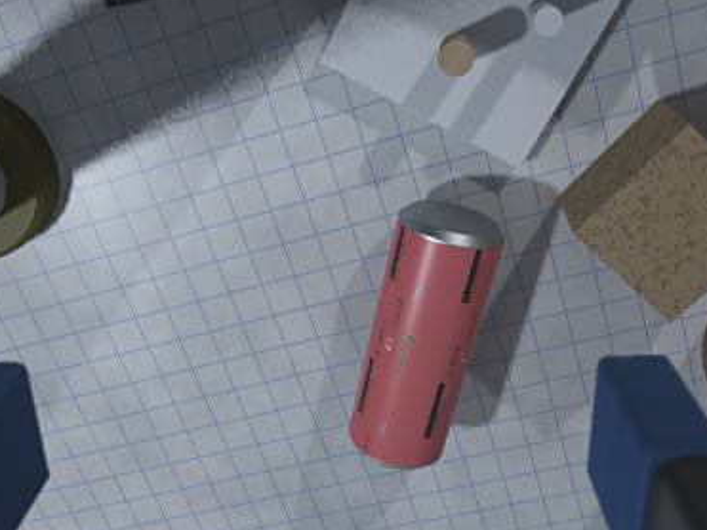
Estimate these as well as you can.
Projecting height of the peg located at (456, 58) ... 3 cm
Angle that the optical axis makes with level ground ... 67°
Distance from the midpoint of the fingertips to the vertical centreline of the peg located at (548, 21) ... 6 cm
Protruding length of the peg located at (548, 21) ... 4 cm
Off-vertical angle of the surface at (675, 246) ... 90°
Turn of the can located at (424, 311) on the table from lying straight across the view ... 79°
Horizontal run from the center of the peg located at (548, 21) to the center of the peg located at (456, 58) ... 4 cm
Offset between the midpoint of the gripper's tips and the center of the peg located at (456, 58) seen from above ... 2 cm
